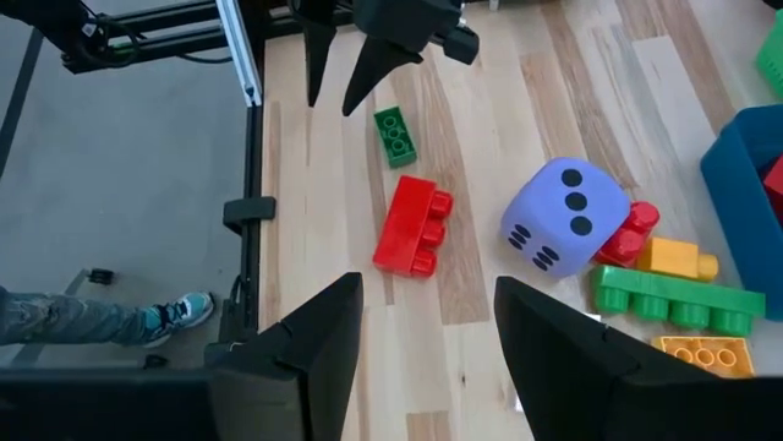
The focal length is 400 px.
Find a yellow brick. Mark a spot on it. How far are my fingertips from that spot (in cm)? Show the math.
Where the fingertips would meet: at (429, 290), depth ≈ 10.9 cm
Yellow brick: at (669, 257), depth ≈ 34.6 cm
Forward = object depth - fingertip depth = 34.6 - 10.9 = 23.7 cm
Right of the fingertips ≈ 23.4 cm
Down from the fingertips ≈ 1.3 cm
Total distance = sqrt(forward^2 + right^2 + down^2) = sqrt(23.7^2 + 23.4^2 + 1.3^2) = 33.3 cm
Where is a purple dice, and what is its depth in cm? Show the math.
Location: (569, 208)
Opposite edges: (525, 258), (602, 172)
Size in the image = sqrt((602 - 525)^2 + (258 - 172)^2) = 115 px
Physical size ≈ 10.1 cm
Depth = focal length * physical size / size in the image = 400 * 10.1 / 115 = 35.1 cm
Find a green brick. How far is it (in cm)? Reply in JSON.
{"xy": [389, 123], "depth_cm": 44.6}
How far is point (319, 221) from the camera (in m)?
0.43
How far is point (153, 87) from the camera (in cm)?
168.4
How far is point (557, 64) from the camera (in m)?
0.47
